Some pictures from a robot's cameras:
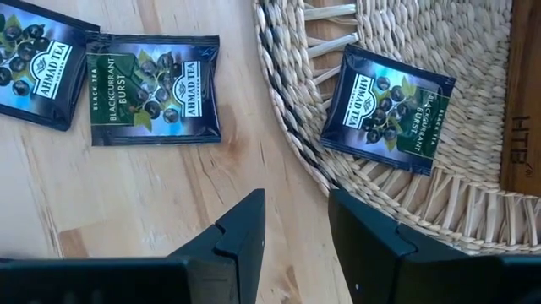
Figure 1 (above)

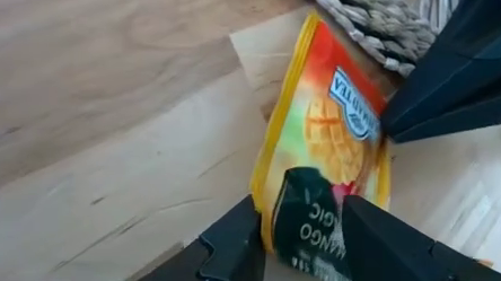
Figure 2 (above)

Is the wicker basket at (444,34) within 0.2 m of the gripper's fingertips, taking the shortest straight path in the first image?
yes
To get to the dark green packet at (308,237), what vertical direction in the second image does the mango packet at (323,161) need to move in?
down
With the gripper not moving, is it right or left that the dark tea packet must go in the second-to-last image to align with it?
left
